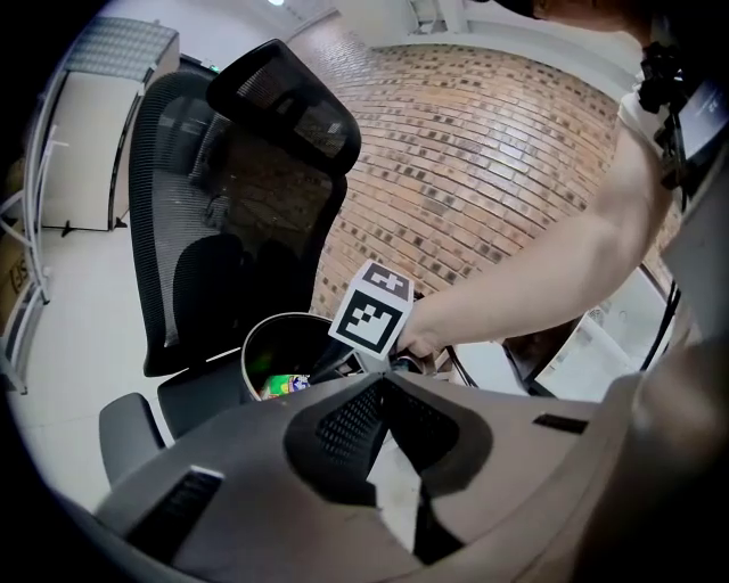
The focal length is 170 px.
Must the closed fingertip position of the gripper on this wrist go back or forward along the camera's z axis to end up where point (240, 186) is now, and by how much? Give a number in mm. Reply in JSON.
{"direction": "forward", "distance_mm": 130}

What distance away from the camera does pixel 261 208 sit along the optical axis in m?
0.296

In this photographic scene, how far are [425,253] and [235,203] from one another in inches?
28.23

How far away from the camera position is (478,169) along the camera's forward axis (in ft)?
2.051

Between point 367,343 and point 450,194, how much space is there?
79.7cm

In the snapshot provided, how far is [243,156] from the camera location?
215mm

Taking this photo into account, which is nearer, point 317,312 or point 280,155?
point 280,155

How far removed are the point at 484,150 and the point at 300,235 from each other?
87.8 centimetres

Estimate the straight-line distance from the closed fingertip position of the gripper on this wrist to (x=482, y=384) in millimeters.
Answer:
331

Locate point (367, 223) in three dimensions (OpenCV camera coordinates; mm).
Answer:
(-51, -335, 896)

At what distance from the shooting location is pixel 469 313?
16.7 cm

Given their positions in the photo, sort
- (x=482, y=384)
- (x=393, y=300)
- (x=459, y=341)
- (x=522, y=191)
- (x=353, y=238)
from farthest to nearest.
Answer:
(x=353, y=238) → (x=522, y=191) → (x=482, y=384) → (x=459, y=341) → (x=393, y=300)

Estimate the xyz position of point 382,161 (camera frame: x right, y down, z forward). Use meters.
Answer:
(0.028, -0.689, 0.829)

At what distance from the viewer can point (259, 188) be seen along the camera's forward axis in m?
0.272

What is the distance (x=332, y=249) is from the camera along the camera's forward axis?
1011 mm

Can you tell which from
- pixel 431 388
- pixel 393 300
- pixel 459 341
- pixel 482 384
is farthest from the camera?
pixel 482 384

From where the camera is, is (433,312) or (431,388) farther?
(433,312)

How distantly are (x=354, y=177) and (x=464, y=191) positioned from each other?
2.017 feet

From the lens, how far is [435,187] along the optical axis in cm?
72.4

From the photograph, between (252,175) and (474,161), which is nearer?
(252,175)

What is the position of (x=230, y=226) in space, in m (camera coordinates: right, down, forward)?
(-0.277, -0.113, 0.259)

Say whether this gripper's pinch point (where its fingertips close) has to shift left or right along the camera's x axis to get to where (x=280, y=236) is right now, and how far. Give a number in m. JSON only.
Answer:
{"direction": "left", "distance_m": 0.233}

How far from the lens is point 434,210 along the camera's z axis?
738mm

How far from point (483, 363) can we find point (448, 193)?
2.318ft

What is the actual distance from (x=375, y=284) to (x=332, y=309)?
3.068ft

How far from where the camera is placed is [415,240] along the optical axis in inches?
31.17

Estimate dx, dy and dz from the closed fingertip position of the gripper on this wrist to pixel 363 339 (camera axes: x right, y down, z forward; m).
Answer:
(-0.020, -0.002, 0.047)
